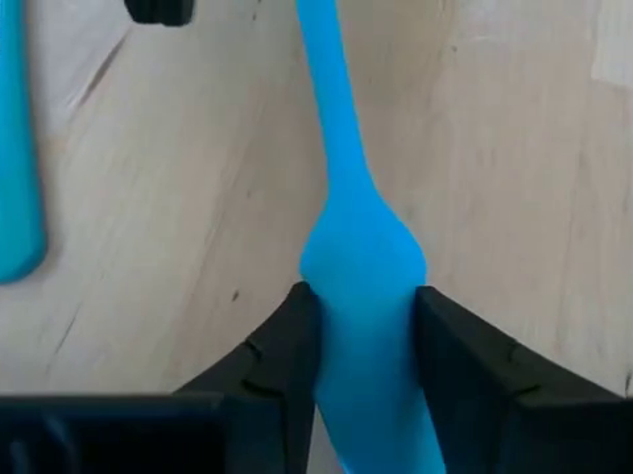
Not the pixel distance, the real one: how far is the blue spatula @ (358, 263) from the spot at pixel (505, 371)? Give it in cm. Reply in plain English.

Taking depth into account, the blue spatula @ (358, 263) and the spot at pixel (505, 371) are 4.3 centimetres apart.

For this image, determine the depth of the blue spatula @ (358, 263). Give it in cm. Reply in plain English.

The estimated depth of the blue spatula @ (358, 263) from the camera is 10.1 centimetres.

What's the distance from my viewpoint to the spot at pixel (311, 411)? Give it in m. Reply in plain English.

The camera sees the spot at pixel (311, 411) at a depth of 0.087 metres.

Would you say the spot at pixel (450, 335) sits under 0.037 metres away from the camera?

No

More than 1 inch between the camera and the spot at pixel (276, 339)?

Yes

